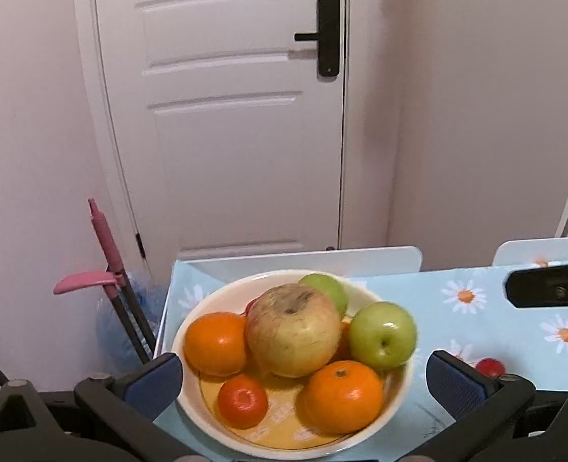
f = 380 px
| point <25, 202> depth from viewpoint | 74.3 centimeters |
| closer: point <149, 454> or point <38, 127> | point <149, 454> |
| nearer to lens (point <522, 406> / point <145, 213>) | point <522, 406> |
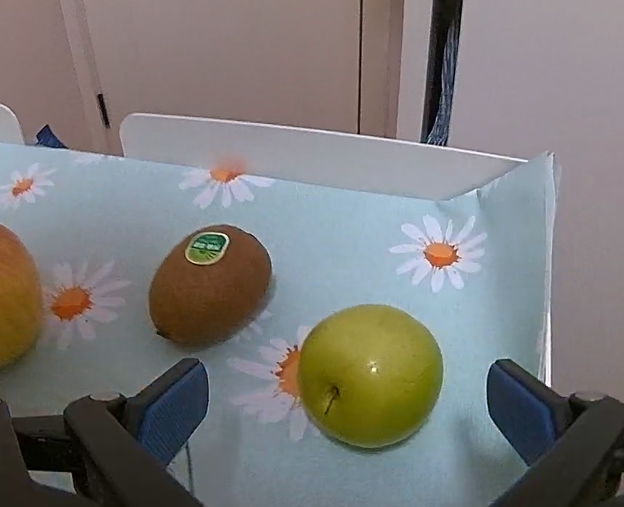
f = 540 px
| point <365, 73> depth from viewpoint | 118.5 centimeters |
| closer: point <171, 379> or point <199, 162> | point <171, 379> |
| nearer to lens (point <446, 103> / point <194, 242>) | point <194, 242> |
